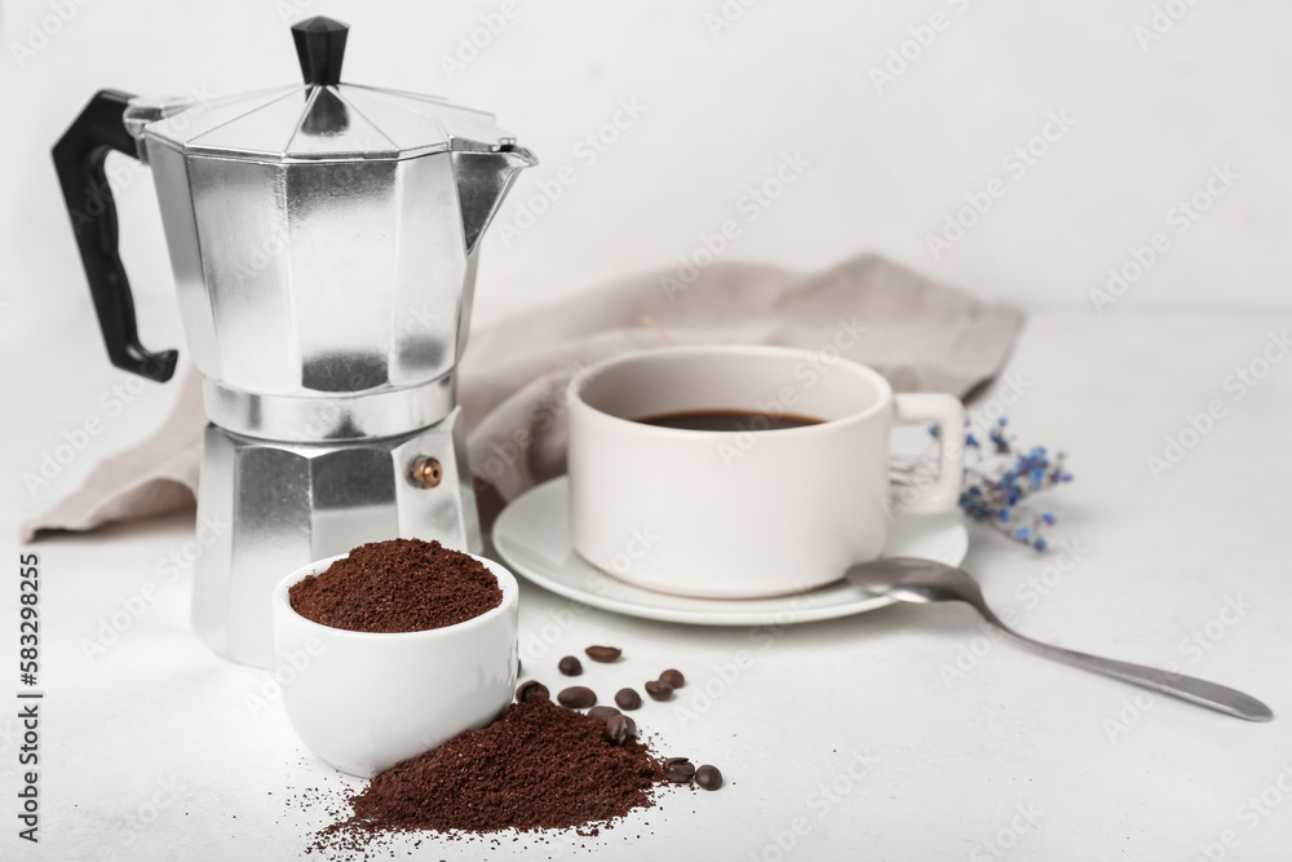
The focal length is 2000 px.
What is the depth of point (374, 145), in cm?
55.4
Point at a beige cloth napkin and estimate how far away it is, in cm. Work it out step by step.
Position in the image: (596, 332)
Edges: (22, 526), (1014, 309)
Size in pixels = sqrt((1014 - 22)^2 + (526 - 309)^2) = 1015 px
Actual size: about 41.9 cm
Distance = focal length * actual size / size in pixels = 2000 * 41.9 / 1015 = 82.6 cm
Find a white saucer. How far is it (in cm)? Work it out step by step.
Position in the image: (583, 582)
Edges: (498, 551), (959, 562)
Size in pixels = sqrt((959 - 498)^2 + (562 - 551)^2) = 461 px
Actual size: about 14.8 cm
Distance = focal length * actual size / size in pixels = 2000 * 14.8 / 461 = 64.2 cm
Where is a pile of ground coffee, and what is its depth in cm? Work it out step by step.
Position in the image: (510, 779)
Edges: (319, 836), (658, 759)
Size in pixels = sqrt((658 - 319)^2 + (836 - 759)^2) = 348 px
Actual size: about 9.2 cm
Distance = focal length * actual size / size in pixels = 2000 * 9.2 / 348 = 52.9 cm
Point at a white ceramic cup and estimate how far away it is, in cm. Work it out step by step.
Position in the image: (743, 473)
Edges: (573, 477), (960, 458)
Size in pixels = sqrt((960 - 573)^2 + (477 - 458)^2) = 387 px
Actual size: about 11.9 cm
Distance = focal length * actual size / size in pixels = 2000 * 11.9 / 387 = 61.5 cm
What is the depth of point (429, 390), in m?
0.601
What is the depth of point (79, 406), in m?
0.801
